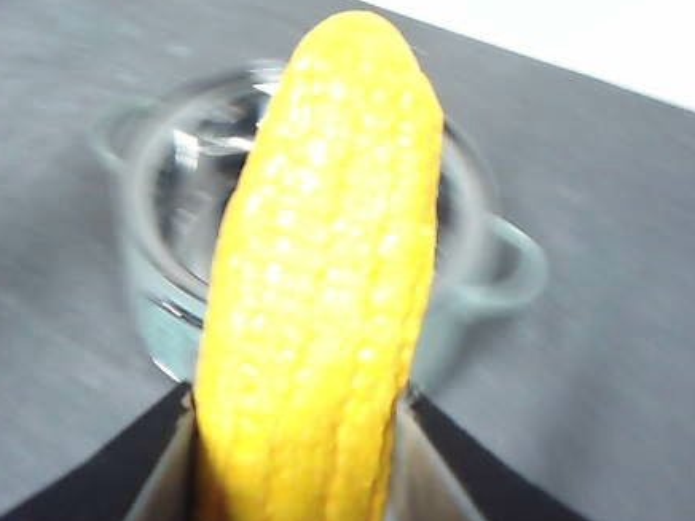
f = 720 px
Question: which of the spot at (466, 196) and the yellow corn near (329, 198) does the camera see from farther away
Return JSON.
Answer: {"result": "spot at (466, 196)"}

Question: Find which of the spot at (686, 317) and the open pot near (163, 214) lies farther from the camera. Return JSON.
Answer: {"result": "spot at (686, 317)"}

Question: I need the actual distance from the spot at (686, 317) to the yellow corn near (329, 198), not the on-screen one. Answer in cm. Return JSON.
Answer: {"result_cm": 56.3}

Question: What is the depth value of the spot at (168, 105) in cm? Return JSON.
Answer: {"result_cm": 48.2}

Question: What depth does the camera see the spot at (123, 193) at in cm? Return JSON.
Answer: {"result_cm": 44.5}

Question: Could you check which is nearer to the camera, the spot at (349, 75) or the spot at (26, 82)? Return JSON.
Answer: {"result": "spot at (349, 75)"}

